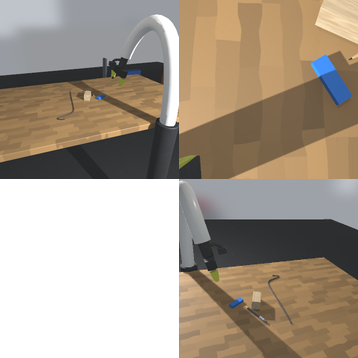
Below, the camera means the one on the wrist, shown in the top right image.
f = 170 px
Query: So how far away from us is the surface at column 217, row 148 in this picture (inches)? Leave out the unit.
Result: 8.6
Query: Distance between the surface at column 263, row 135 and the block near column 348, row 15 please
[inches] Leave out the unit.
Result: 7.1
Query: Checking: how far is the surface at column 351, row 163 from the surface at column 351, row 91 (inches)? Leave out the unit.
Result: 3.7
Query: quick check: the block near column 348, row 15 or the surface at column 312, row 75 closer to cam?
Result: block near column 348, row 15
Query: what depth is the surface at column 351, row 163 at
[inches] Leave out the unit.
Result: 7.7
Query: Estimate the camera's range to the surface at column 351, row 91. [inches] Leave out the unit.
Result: 8.3
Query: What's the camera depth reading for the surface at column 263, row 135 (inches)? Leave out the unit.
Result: 8.4
